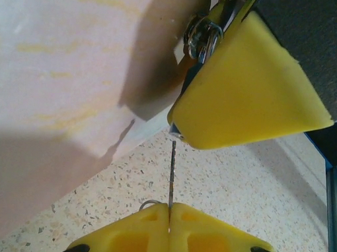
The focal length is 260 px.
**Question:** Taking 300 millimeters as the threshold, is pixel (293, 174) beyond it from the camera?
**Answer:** yes

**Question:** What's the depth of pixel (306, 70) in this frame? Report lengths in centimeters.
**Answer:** 6.7 centimeters

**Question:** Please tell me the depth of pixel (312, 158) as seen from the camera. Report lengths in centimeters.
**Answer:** 56.7 centimeters

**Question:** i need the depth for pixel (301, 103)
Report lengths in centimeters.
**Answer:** 6.7 centimeters

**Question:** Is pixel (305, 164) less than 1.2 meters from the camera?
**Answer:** yes

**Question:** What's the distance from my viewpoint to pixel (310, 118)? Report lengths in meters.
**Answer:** 0.067 meters

